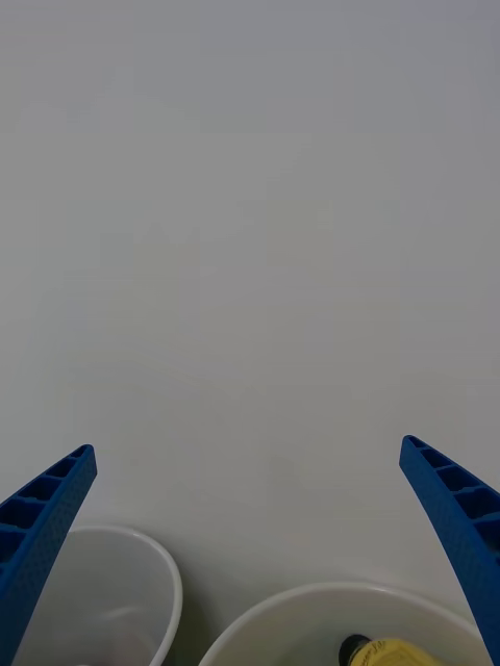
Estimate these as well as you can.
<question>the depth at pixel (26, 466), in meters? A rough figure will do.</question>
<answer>0.38</answer>
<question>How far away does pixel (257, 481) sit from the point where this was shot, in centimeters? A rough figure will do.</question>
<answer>30</answer>
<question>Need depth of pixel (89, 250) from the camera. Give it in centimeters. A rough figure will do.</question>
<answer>33</answer>
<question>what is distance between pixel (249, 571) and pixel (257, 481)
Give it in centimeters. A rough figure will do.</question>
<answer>8</answer>
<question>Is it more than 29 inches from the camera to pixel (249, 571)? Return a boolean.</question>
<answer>False</answer>
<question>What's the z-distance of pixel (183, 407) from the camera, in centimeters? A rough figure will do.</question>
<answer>31</answer>
